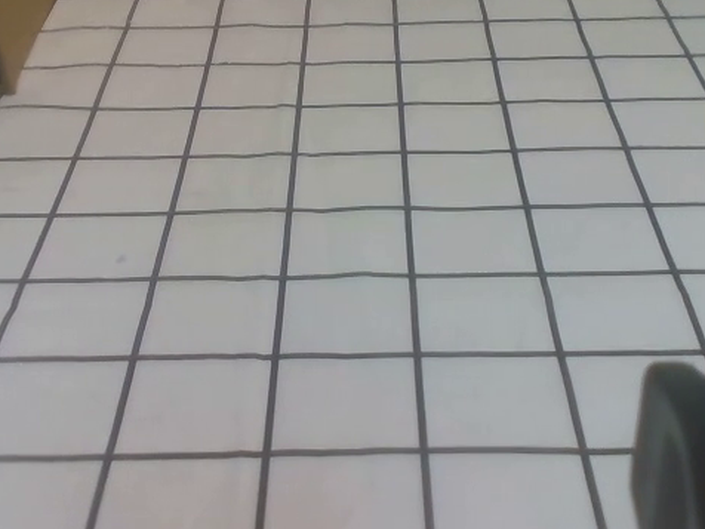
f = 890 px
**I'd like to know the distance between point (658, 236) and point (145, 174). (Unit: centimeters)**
~21.1cm

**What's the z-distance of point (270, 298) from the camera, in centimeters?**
~32.5cm

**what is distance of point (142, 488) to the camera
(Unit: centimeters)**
~26.7cm

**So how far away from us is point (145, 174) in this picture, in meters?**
~0.384m

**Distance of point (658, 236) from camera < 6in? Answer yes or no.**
no

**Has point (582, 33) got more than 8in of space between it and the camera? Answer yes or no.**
yes

